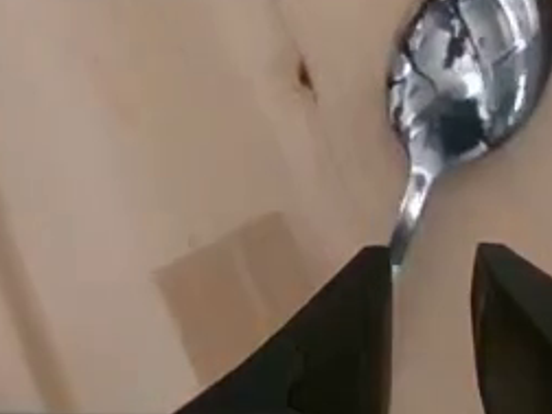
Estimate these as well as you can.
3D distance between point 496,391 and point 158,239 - 123 mm.
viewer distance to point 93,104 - 201 mm.
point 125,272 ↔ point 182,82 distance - 54 mm.
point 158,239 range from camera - 194 mm.
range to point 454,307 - 165 mm.
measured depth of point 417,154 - 159 mm.
